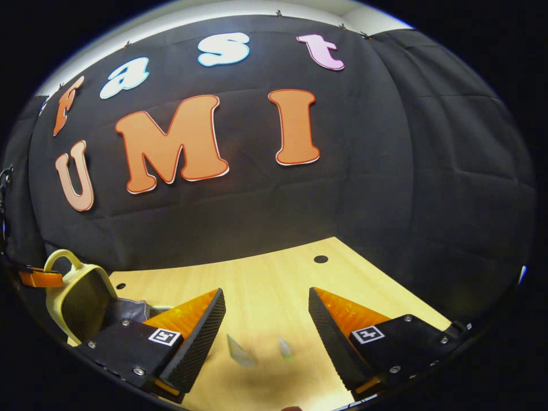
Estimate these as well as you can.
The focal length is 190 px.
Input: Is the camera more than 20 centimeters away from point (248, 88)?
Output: Yes.
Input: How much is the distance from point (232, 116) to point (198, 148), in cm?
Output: They're about 15.4 centimeters apart.
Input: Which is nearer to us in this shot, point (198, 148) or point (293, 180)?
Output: Point (198, 148), I think.
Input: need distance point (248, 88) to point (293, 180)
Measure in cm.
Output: About 39.3 centimeters.
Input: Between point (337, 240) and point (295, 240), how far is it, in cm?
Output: I get 20.0 centimeters.
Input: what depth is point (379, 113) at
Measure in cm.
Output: About 57.1 centimeters.
